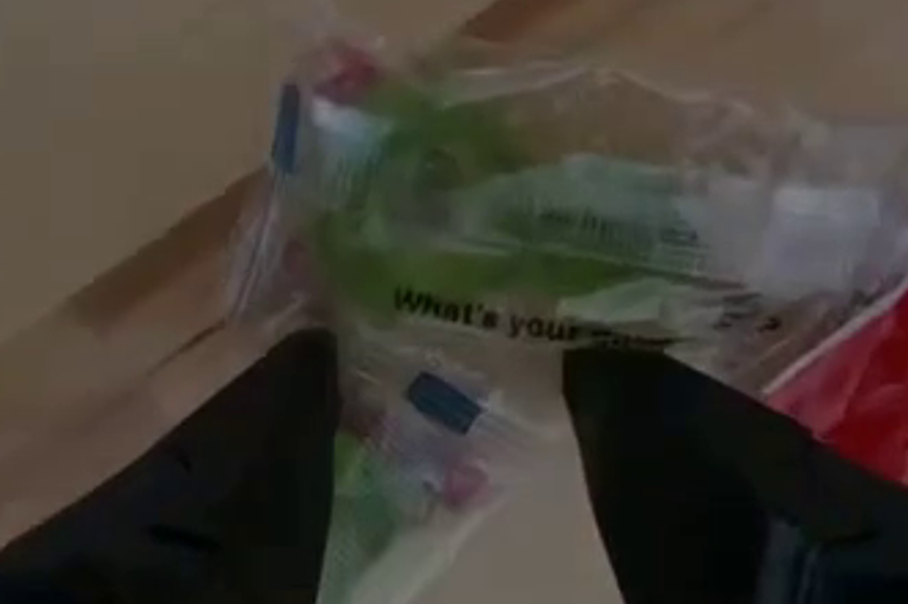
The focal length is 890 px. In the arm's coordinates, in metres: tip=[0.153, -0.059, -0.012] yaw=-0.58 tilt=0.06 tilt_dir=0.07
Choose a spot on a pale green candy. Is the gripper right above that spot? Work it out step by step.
Pale green candy: pixel (580, 221)
Going straight down, the gripper lands at: (445, 370)
Offset right in the image: about 0.013 m
Offset up in the image: about 0.022 m
Image right, in the arm's axes = (cos(yaw), sin(yaw)) = (cos(-0.58), sin(-0.58)) = (0.836, -0.548)
Image up, in the arm's axes = (-sin(yaw), cos(yaw)) = (0.548, 0.836)
Move = offset right * image right + offset up * image up = 0.013 * (0.836, -0.548) + 0.022 * (0.548, 0.836) = (0.023, 0.011) m
Target = tip + move = (0.153, -0.059) + (0.023, 0.011) = (0.176, -0.048) m
Distance to move = sqrt(0.023^2 + 0.011^2) = 0.025 m
Lined up (within 0.02 m)? 0.025 >= 0.02, so no
